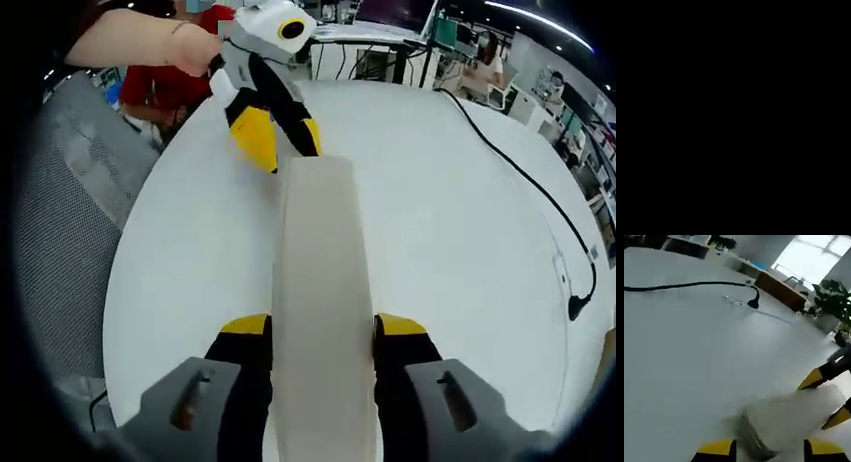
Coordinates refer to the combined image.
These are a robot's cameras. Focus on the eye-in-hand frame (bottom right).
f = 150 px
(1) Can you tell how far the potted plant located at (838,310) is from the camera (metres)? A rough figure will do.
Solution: 0.77
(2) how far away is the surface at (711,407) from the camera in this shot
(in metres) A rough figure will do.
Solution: 0.15
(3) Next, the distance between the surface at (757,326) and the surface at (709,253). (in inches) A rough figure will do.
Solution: 105
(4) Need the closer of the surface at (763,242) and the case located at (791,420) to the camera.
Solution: case located at (791,420)
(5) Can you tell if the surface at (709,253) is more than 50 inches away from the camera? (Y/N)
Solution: Y.
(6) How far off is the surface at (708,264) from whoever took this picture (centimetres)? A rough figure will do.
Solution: 74
